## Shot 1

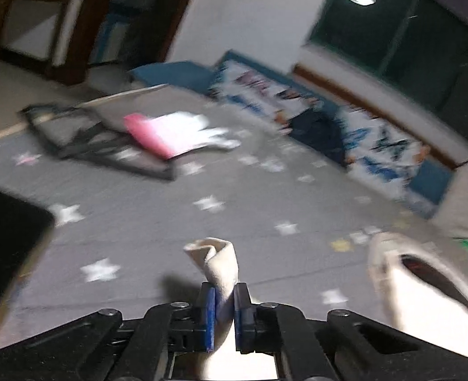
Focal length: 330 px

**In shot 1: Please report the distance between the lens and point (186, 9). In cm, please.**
195 cm

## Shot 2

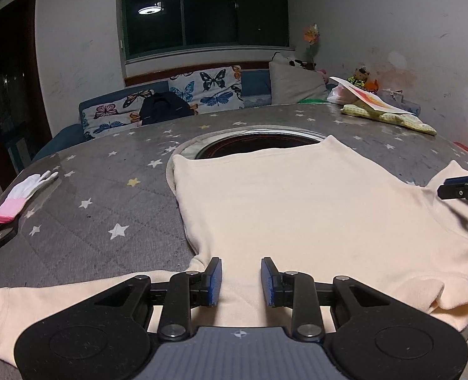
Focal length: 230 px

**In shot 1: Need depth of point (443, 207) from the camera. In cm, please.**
183 cm

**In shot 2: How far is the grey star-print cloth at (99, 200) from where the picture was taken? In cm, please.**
27 cm

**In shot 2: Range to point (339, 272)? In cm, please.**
16 cm

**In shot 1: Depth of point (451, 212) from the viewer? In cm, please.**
179 cm

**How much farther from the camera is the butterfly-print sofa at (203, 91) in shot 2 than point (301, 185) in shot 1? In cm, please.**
125 cm

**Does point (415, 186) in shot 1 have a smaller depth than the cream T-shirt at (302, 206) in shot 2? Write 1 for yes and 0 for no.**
0

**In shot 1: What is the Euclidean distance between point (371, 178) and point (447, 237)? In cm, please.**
120 cm

